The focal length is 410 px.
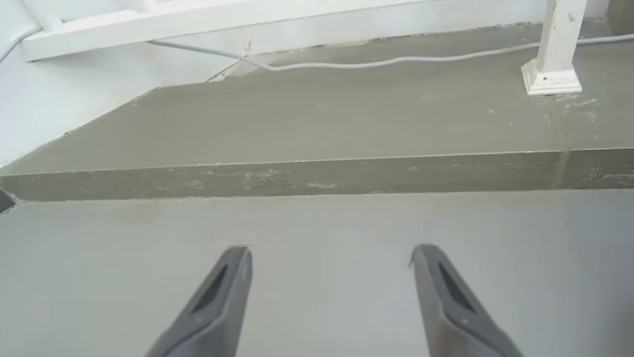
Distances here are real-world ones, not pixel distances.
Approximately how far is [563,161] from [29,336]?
0.79 meters

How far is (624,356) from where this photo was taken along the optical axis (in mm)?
391

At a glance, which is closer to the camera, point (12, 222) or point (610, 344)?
point (610, 344)

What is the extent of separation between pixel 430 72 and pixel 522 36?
17.4 cm

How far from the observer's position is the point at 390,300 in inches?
19.39

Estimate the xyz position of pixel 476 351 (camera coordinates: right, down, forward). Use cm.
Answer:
(2.9, 3.1, 7.1)

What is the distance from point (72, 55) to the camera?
2.515ft

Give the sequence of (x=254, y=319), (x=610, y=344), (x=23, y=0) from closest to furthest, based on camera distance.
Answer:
(x=610, y=344)
(x=254, y=319)
(x=23, y=0)

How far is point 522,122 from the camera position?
0.56 metres

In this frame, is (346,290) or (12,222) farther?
(12,222)

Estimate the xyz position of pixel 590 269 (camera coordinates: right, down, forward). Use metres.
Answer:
(0.320, 0.105, 0.465)

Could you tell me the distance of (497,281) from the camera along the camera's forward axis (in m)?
0.48

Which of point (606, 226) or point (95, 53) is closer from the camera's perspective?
point (606, 226)

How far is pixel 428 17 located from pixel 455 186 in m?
0.36

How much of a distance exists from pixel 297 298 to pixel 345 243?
0.10m

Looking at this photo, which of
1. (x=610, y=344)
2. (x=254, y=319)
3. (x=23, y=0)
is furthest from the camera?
(x=23, y=0)

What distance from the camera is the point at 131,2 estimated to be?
0.64 metres

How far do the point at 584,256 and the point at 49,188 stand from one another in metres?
0.89

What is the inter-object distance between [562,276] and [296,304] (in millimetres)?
323

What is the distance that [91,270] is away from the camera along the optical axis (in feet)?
2.12

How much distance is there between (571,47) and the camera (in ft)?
1.83

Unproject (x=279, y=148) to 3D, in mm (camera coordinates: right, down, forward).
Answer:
(-58, -46, 643)

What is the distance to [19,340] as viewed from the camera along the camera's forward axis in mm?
578
